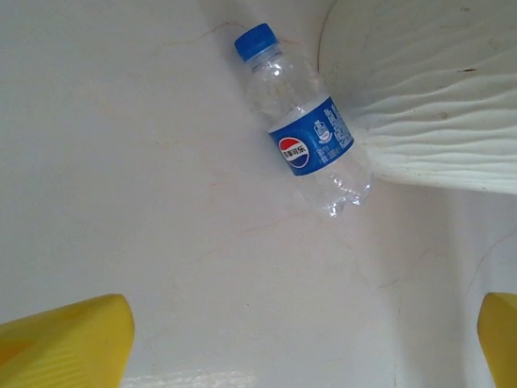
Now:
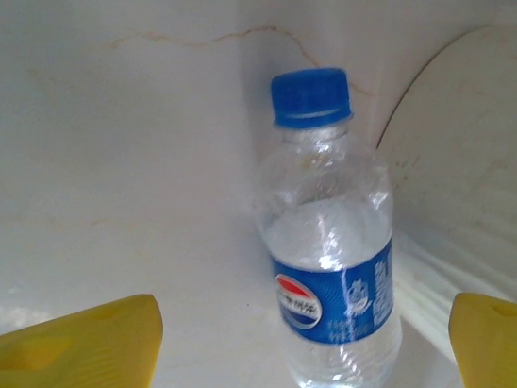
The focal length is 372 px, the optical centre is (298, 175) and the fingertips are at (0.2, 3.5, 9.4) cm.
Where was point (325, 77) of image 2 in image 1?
[256, 27]
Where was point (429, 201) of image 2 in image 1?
[350, 78]
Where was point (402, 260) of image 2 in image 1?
[356, 123]
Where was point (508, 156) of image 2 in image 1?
[370, 29]
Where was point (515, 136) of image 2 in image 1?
[370, 18]
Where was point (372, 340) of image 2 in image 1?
[345, 160]
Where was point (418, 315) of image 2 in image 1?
[383, 155]
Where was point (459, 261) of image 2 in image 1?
[377, 95]
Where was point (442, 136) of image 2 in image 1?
[343, 43]
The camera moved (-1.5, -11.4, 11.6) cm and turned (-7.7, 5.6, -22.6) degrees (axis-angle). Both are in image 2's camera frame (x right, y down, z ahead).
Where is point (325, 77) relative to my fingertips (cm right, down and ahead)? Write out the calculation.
Same point in image 1: (256, 27)
Lens distortion: small
Without the rotation = (256, 27) rotated by (7.7, -5.6, 22.6) degrees = (291, -48)
Disparity in y = -48 - 77 = -125 px
Pixels from centre = -48 - 175 = -223 px
Depth = (focal length · move down - pixels from centre · move ahead) / disparity = (372 · (-11.4) - (-223) · 11.6) / (-125) = (-4240.8 - (-2586.8)) / (-125) = -1654 / (-125) = 13.2 cm
Right of the camera = (x - centre x) · depth / focal length = (325 - 298) · 13.2 / 372 = 1.0 cm
Down from the camera = (y - centre y) · depth / focal length = (77 - 175) · 13.2 / 372 = -3.5 cm
Offset = (right, down, depth) - fingertips = (1.0, -3.5, 13.2) - (0.2, 3.5, 9.4) = (0.8, -7.0, 3.8) cm
If I closed now, would that point be between the fingertips? no
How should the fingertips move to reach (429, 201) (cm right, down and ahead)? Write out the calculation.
Same point in image 1: (350, 78)
Lens distortion: small
Without the rotation = (350, 78) rotated by (7.7, -5.6, 22.6) degrees = (360, 47)
Disparity in y = 47 - 201 = -154 px
Pixels from centre = 47 - 175 = -128 px
Depth = (focal length · move down - pixels from centre · move ahead) / disparity = (372 · (-11.4) - (-128) · 11.6) / (-154) = (-4240.8 - (-1484.8)) / (-154) = -2756 / (-154) = 17.9 cm
Right of the camera = (x - centre x) · depth / focal length = (429 - 298) · 17.9 / 372 = 6.3 cm
Down from the camera = (y - centre y) · depth / focal length = (201 - 175) · 17.9 / 372 = 1.3 cm
Offset = (right, down, depth) - fingertips = (6.3, 1.3, 17.9) - (0.2, 3.5, 9.4) = (6.1, -2.2, 8.5) cm
If I closed now, would that point be between the fingertips? no
